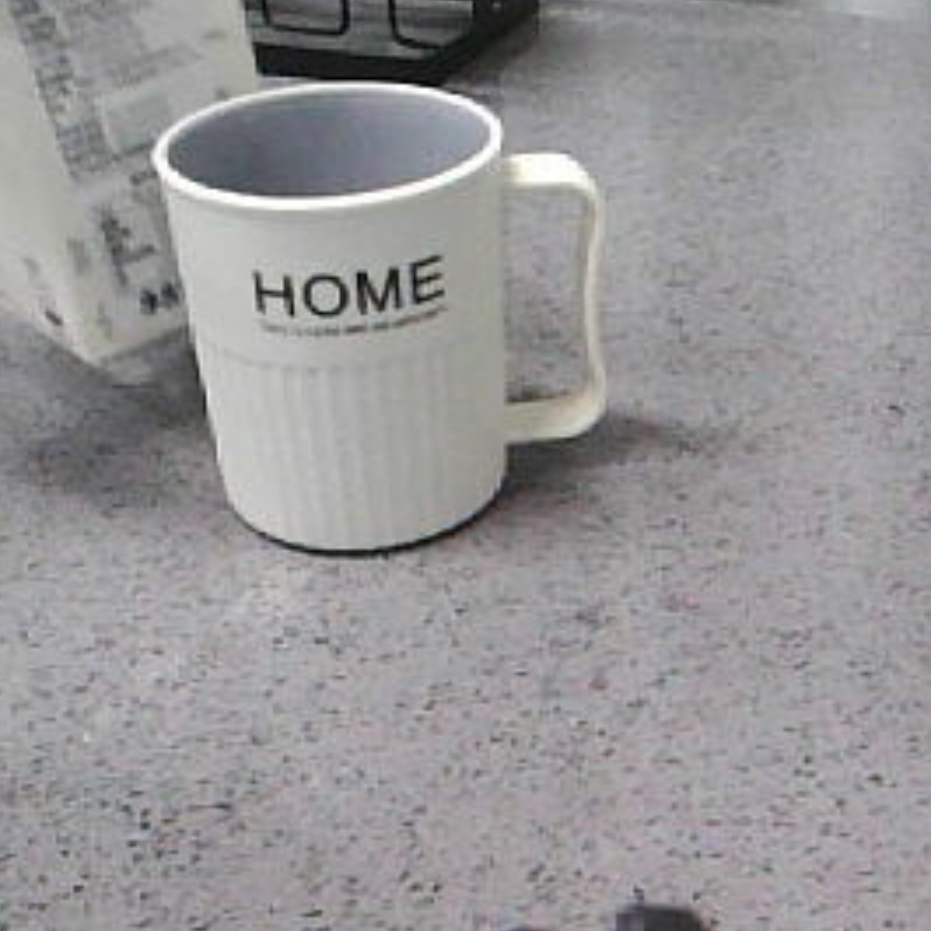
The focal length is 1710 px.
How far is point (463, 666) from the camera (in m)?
0.381
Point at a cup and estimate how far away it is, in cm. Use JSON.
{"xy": [334, 204], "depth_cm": 35.2}
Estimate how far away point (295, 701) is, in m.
0.372
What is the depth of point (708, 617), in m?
0.393
